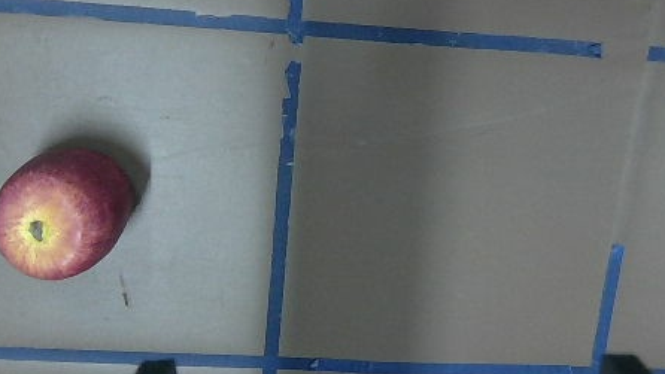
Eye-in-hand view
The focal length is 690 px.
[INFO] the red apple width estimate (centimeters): 8.5
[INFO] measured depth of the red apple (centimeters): 39.4
